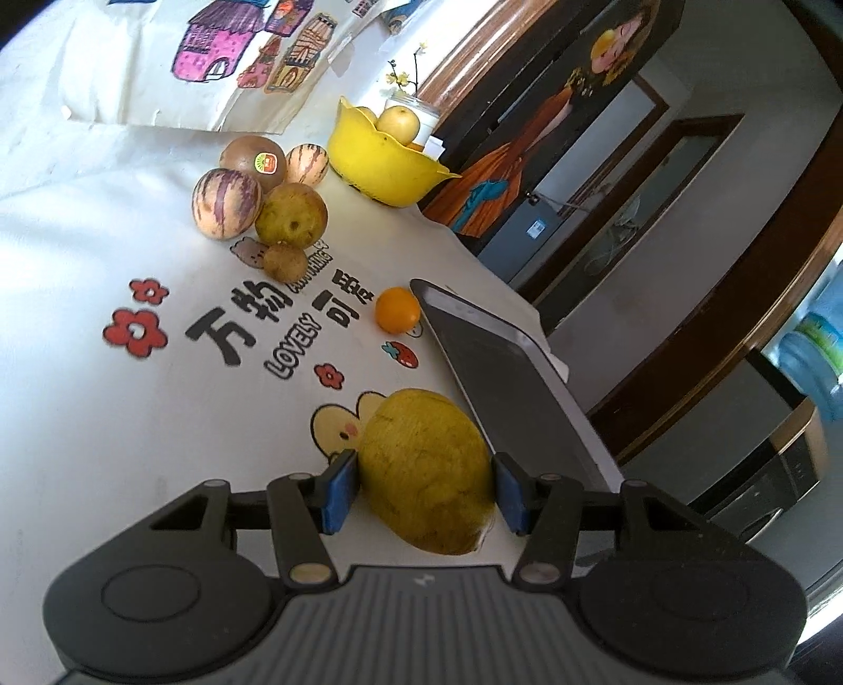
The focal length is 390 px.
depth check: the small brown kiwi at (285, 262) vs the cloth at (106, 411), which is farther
the small brown kiwi
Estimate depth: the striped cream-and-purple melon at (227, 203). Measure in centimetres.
around 19.6 centimetres
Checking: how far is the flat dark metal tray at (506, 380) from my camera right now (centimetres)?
around 36.4 centimetres
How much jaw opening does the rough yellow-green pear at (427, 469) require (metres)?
around 0.049 metres
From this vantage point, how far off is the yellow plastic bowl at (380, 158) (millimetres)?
around 461 millimetres
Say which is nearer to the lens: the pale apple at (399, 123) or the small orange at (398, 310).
the small orange
